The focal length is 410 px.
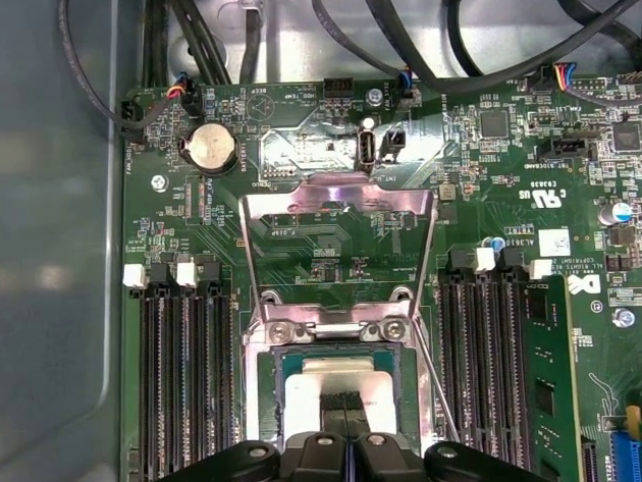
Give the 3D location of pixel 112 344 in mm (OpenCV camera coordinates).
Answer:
(-85, 42, 163)

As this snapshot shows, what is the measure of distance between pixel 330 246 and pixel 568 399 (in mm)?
102

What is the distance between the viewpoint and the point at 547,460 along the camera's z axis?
0.486 ft

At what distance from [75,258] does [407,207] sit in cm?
12.8

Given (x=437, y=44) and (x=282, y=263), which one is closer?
(x=282, y=263)

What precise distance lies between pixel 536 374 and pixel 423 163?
9.6cm

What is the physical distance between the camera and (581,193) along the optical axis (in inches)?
6.87

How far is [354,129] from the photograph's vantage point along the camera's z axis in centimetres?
17.7

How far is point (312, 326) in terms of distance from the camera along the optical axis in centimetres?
16.3

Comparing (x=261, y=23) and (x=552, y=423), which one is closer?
(x=552, y=423)

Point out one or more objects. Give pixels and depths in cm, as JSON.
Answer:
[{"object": "cpu", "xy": [340, 376], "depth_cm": 15.9}]

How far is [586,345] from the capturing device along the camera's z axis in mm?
168

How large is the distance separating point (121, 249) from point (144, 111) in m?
0.06

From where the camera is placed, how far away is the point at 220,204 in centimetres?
17.4

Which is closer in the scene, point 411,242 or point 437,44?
point 411,242

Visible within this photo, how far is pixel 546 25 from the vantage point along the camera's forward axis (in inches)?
7.72

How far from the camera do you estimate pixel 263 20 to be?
0.20 metres

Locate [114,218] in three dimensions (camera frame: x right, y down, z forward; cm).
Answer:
(-8.7, -0.9, 16.9)
